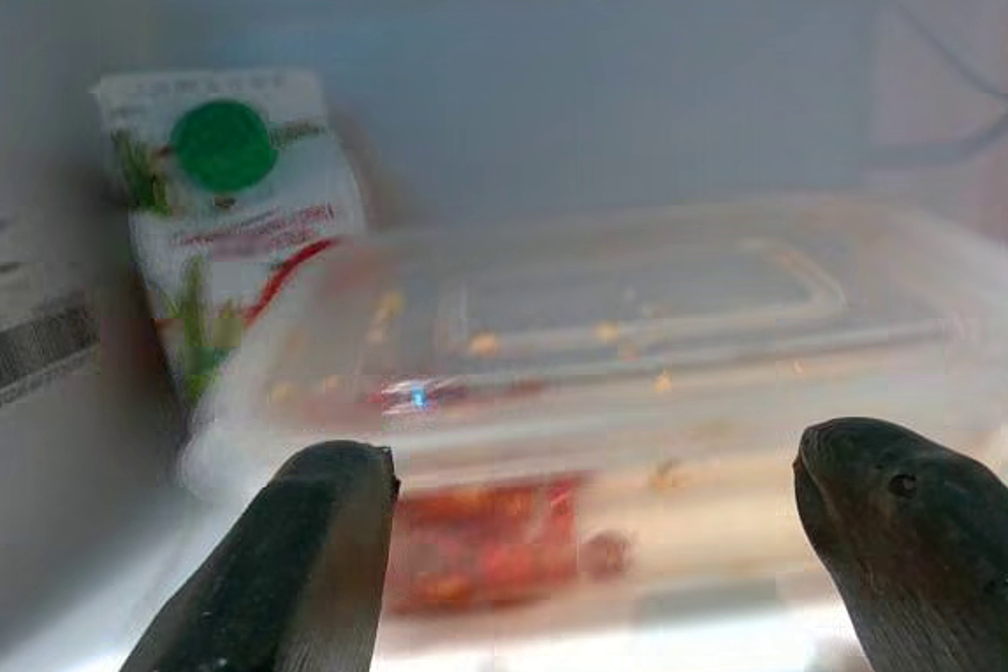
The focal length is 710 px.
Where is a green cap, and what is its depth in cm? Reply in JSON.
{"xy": [224, 148], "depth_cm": 21.5}
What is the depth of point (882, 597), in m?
0.080
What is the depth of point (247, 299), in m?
0.212
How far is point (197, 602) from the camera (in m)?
0.062
